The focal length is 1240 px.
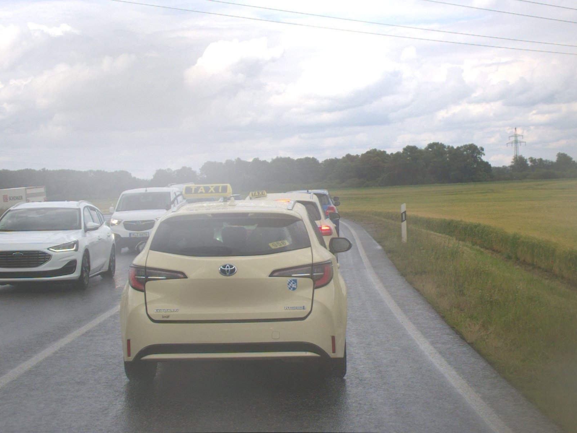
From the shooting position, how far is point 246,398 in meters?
9.12

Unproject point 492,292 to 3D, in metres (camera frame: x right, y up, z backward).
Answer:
(2.57, -0.95, -15.66)

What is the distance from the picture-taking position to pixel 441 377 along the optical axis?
10050 millimetres

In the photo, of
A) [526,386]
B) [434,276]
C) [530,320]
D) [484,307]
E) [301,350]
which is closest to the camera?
[301,350]

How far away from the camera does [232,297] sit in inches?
348

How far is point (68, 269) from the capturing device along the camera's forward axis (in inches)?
783

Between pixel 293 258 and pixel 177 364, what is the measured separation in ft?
3.63

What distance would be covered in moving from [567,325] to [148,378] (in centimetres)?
535

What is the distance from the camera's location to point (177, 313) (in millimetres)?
8811

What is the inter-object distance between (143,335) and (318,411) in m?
1.35

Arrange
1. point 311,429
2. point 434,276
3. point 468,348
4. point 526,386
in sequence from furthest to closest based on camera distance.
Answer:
1. point 434,276
2. point 468,348
3. point 526,386
4. point 311,429

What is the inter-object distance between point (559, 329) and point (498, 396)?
12.3ft

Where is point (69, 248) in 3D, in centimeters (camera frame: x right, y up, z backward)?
(-352, -51, -1981)

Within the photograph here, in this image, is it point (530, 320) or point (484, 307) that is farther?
point (484, 307)

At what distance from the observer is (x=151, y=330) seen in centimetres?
882

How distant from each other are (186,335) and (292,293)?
0.80m

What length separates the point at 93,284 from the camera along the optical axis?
20.4 metres

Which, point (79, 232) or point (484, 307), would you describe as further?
point (79, 232)

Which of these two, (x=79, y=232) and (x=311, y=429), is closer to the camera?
(x=311, y=429)

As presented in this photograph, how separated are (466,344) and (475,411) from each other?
381 centimetres

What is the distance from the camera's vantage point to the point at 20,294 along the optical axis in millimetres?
19461

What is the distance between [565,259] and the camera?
2899 cm

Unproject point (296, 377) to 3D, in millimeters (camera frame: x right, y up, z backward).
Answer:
(66, -1264, -9798)
